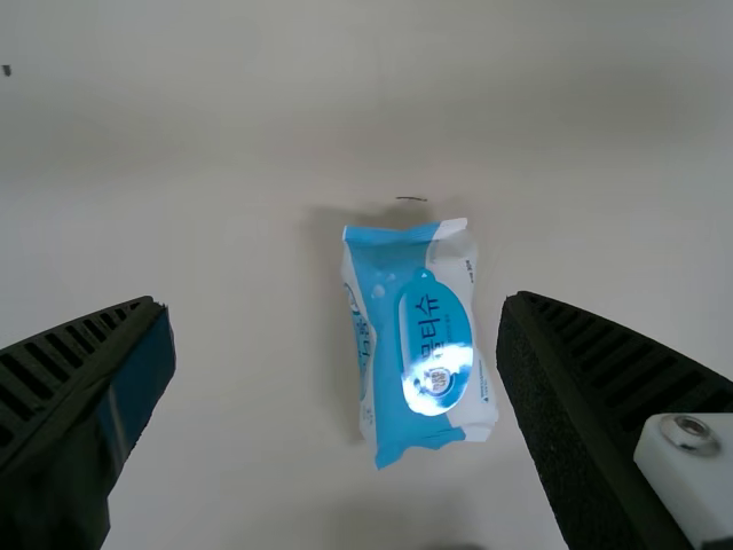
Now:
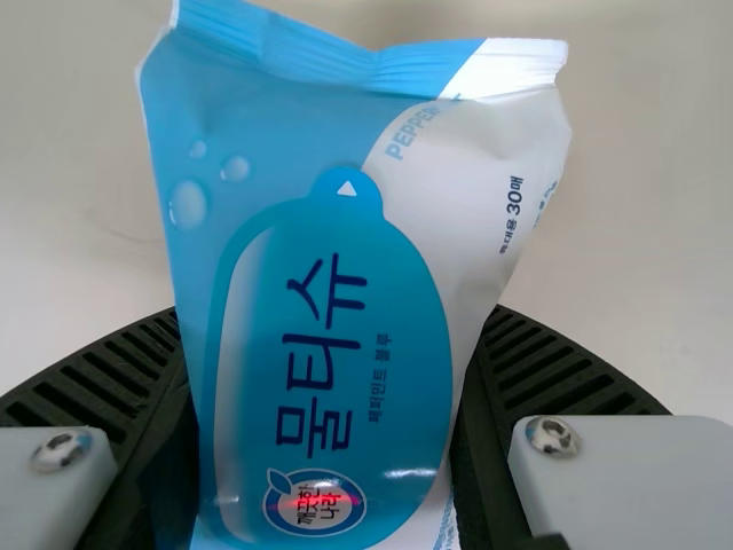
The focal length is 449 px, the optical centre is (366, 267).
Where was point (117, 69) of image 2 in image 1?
[234, 202]
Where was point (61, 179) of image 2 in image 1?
[213, 266]
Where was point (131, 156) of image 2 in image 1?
[250, 246]
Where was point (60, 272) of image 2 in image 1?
[221, 317]
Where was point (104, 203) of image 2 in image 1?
[240, 274]
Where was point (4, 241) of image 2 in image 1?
[185, 308]
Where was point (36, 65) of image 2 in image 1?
[188, 208]
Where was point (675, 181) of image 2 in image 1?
[502, 207]
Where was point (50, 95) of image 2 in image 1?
[199, 222]
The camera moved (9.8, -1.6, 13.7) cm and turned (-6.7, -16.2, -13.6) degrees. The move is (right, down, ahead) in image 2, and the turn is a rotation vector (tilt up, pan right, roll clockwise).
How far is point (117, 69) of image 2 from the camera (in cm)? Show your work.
Match in image 1: (234, 202)
Lens distortion: small
With the camera's turn undone = (234, 202) rotated by (6.7, 16.2, 13.6) degrees = (387, 136)
Shift in x = 387 - 117 = 270 px
Pixels from centre = 387 - 366 = 21 px
Depth = (focal length × move right - pixels from centre × move ahead) / shift = (449 × 9.8 - 21 × 13.7) / 270 = (4400.2 - 287.7) / 270 = 4112.5 / 270 = 15.2 cm
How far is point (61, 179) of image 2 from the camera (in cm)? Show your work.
Match in image 1: (213, 266)
Lens distortion: small
With the camera's turn undone = (213, 266) rotated by (6.7, 16.2, 13.6) degrees = (354, 195)
Shift in x = 354 - 61 = 293 px
Pixels from centre = 354 - 366 = -12 px
Depth = (focal length × move right - pixels from centre × move ahead) / shift = (449 × 9.8 - (-12) × 13.7) / 293 = (4400.2 - (-164.4)) / 293 = 4564.6 / 293 = 15.6 cm
